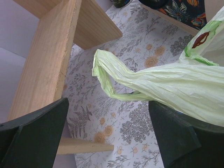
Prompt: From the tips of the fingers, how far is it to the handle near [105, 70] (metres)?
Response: Approximately 0.034 metres.

